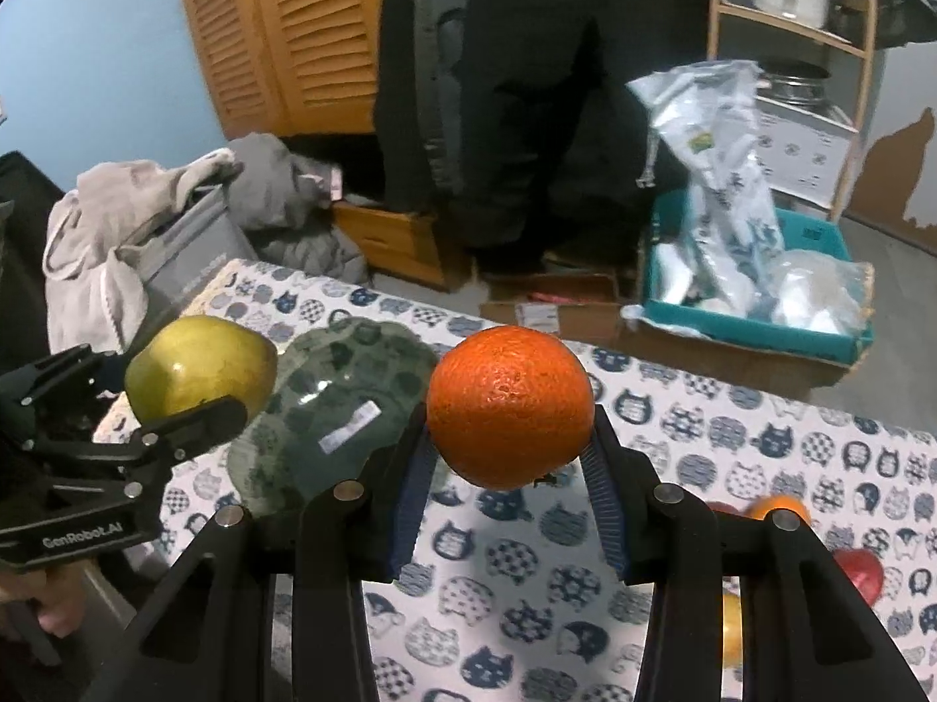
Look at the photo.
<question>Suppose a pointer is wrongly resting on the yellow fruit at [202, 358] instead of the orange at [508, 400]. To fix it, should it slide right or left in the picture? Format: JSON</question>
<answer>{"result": "right"}</answer>
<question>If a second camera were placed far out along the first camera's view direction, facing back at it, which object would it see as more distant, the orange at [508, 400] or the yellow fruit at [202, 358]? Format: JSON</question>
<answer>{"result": "the orange"}</answer>
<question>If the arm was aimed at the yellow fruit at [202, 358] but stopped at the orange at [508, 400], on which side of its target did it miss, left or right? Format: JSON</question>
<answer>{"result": "right"}</answer>
